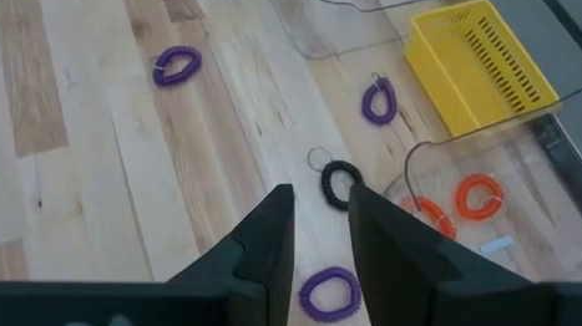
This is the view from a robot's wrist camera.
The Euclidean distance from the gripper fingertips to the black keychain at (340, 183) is 0.31 meters.
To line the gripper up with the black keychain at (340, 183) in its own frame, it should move 0.05 meters right and 0.14 meters down.
